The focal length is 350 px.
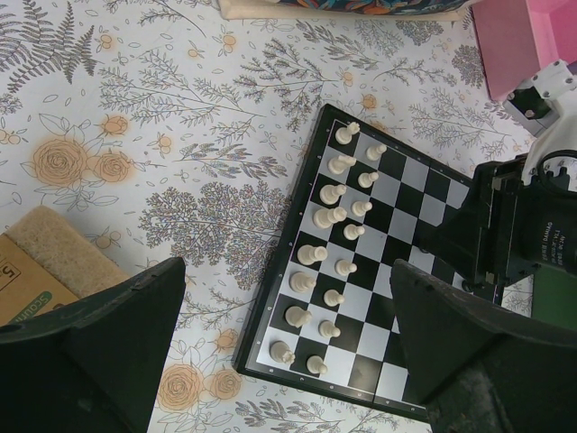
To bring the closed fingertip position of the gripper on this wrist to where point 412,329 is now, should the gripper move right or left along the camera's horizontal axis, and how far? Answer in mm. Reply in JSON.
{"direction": "right", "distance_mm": 43}

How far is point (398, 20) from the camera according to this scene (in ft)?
1.454

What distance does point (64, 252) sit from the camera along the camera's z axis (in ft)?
0.808

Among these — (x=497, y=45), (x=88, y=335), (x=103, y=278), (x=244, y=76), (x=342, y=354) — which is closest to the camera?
(x=88, y=335)

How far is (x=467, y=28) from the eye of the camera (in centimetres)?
48.3

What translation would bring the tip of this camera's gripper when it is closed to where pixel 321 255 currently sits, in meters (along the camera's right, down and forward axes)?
(0.030, 0.012, 0.160)

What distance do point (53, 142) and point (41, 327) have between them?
280 millimetres

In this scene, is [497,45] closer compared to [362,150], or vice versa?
[362,150]

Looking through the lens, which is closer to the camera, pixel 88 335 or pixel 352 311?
pixel 88 335

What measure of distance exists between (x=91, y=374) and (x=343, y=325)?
28.6 cm

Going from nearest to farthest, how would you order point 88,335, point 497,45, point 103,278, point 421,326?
point 88,335 < point 421,326 < point 103,278 < point 497,45

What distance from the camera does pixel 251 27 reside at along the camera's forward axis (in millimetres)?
375

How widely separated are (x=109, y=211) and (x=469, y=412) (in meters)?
0.306

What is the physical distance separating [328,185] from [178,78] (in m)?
0.181

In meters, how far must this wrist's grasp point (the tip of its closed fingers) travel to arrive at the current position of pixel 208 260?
0.193

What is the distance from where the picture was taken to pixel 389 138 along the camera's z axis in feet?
1.288

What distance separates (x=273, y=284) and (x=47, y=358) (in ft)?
0.860

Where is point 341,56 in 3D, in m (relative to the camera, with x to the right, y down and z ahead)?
(0.060, -0.190, 0.407)

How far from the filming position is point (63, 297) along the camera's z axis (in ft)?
0.789

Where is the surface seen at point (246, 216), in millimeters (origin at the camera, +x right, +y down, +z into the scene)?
(-42, -4, 344)

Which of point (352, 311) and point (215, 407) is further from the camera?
point (352, 311)

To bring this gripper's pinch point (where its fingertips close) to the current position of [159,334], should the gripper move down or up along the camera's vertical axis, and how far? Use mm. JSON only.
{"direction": "down", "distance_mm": 21}

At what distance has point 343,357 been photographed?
0.340 m

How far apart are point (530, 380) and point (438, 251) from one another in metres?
0.303

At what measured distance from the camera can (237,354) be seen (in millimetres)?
324

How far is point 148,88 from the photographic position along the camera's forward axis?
330 millimetres

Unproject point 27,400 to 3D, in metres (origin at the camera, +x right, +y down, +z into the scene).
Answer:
(-0.050, 0.035, 0.067)
